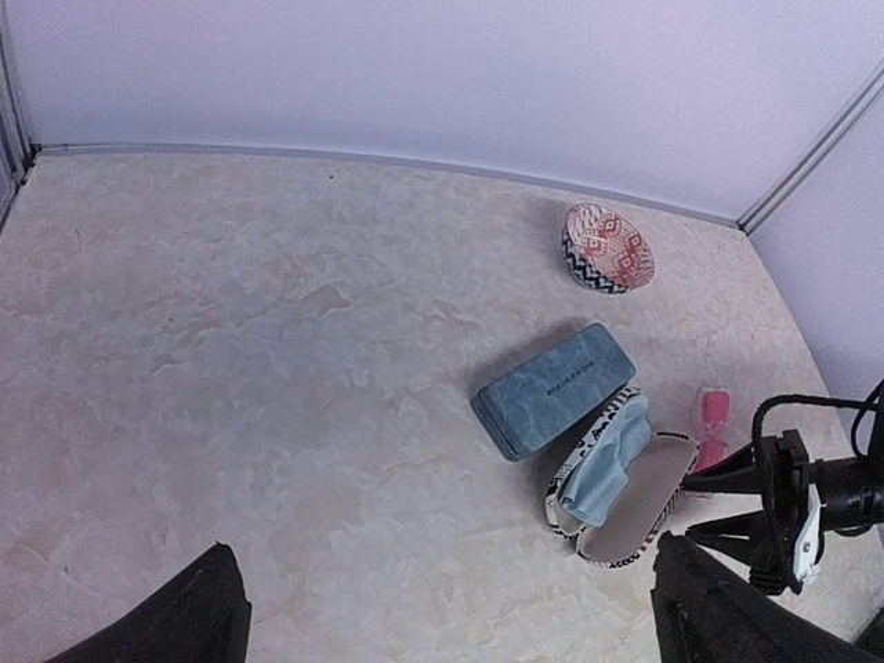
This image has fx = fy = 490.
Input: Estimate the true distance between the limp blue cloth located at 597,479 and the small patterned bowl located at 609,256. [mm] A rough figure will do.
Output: 287 mm.
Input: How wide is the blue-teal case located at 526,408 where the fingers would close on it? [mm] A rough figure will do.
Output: 65 mm.
